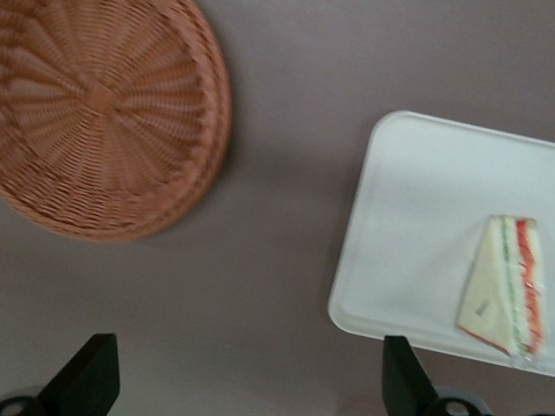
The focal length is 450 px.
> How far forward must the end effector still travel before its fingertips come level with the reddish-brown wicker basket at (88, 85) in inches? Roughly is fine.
13 inches
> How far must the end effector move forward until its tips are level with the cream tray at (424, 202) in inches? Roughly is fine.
13 inches
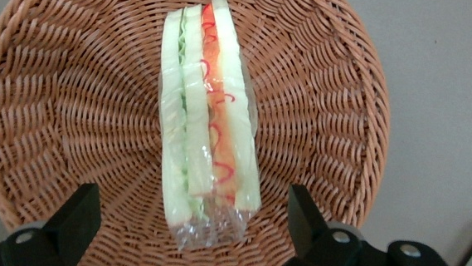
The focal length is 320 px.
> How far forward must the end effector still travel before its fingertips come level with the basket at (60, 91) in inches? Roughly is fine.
4 inches
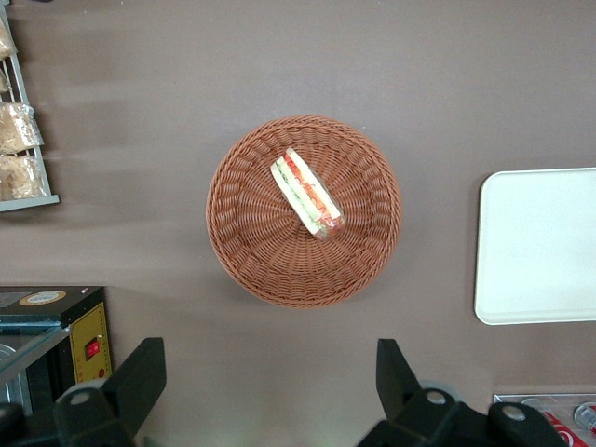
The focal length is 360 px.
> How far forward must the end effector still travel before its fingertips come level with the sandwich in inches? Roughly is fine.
13 inches
